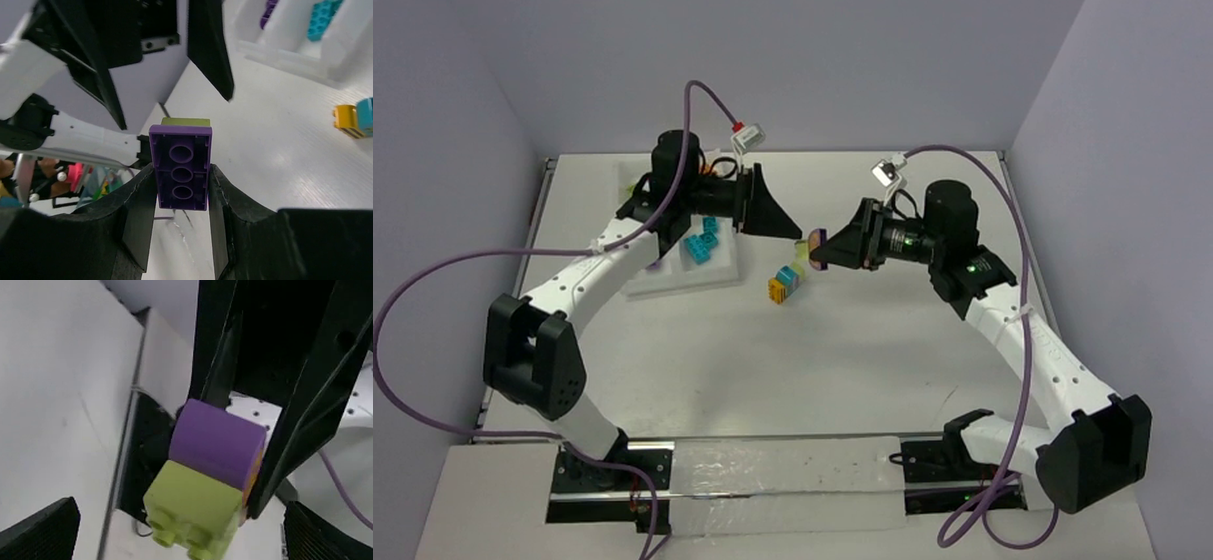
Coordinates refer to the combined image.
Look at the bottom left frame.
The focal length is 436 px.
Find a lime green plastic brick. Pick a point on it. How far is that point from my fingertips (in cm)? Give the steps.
Where the fingertips would meet: at (179, 506), depth: about 14.9 cm
Lime green plastic brick: at (196, 508), depth: about 15.6 cm
Ahead = object depth - fingertip depth = 15.6 - 14.9 = 0.7 cm
Right of the fingertips: about 0.6 cm
Down from the fingertips: about 0.1 cm
Total distance = sqrt(ahead^2 + right^2 + down^2) = sqrt(0.7^2 + 0.6^2 + 0.1^2) = 0.9 cm
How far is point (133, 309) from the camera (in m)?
0.770
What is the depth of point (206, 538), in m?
0.157
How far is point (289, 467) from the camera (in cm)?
19.1
